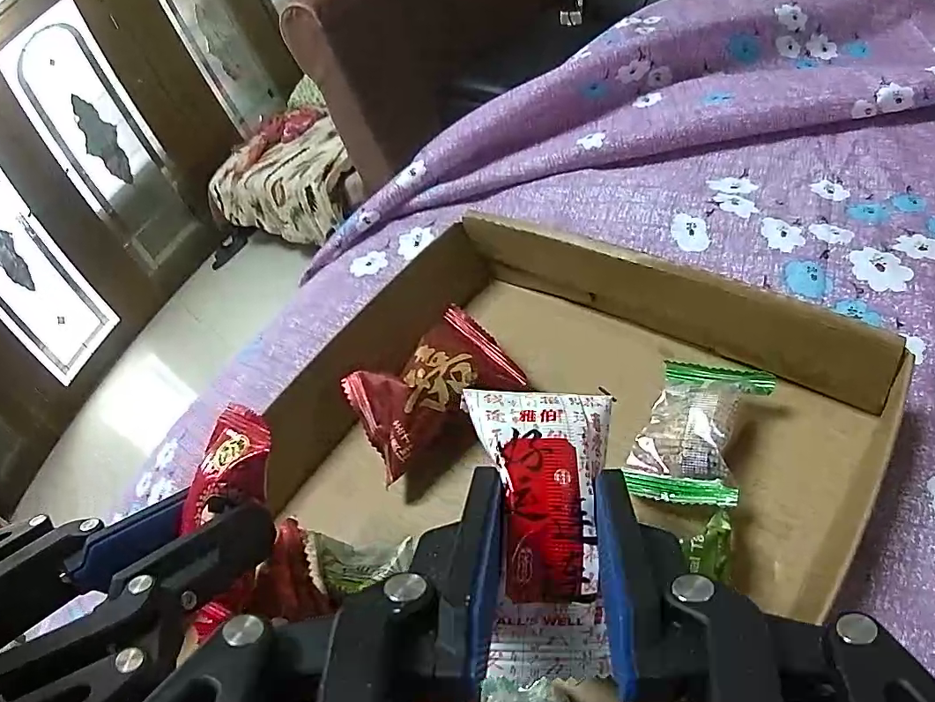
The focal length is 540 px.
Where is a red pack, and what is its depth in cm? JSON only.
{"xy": [404, 414], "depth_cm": 19.1}
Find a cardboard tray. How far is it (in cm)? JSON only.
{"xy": [586, 314], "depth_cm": 23.3}
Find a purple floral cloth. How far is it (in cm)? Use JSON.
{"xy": [841, 146], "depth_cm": 26.0}
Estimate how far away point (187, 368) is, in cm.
187.0
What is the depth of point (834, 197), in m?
0.234
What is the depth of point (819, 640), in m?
0.069
